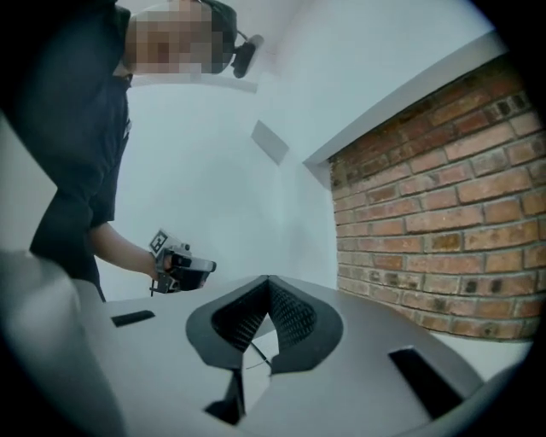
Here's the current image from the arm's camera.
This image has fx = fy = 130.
Pixel <340, 241> is at a depth of 53.8 centimetres.
From the lens, pixel <274, 269> is about 59.5 centimetres away.
Of pixel <175, 199> and pixel <342, 117>, the camera is closer to pixel <342, 117>.
The camera depth at pixel <302, 126> is 56.3 centimetres.
In this image, the depth of pixel <259, 169> is roughly 66.6 centimetres.
From the viewpoint of this photo, pixel <316, 147> is 49.2 centimetres away.
The vector from pixel <274, 269> to pixel <340, 241> has a length of 34.0 centimetres.
